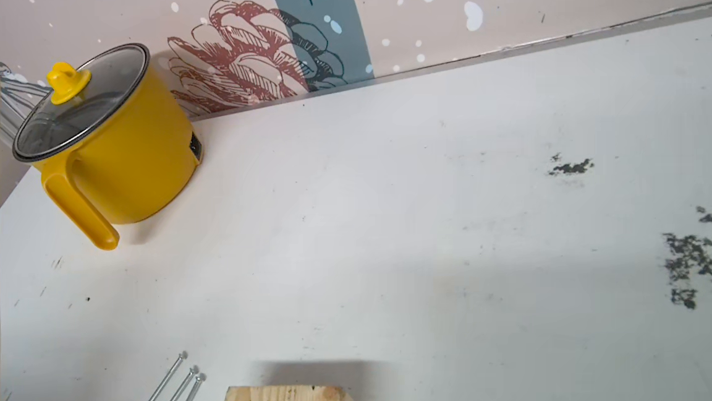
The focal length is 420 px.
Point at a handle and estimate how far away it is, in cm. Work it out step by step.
Pixel: (61, 189)
Edge pixels: (55, 173), (107, 250)
Size in pixels = √((107 - 55)² + (250 - 173)²) = 93 px
Real size ≈ 8.7 cm
Distance = focal length × real size / size in pixels = 420 × 8.7 / 93 = 39.3 cm
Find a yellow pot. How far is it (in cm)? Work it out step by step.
Pixel: (107, 137)
Edge pixels: (45, 190), (166, 87)
Size in pixels = √((166 - 45)² + (190 - 87)²) = 159 px
Real size ≈ 15.7 cm
Distance = focal length × real size / size in pixels = 420 × 15.7 / 159 = 41.5 cm
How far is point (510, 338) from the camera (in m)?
0.259
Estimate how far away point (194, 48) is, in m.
0.542
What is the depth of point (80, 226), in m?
0.412
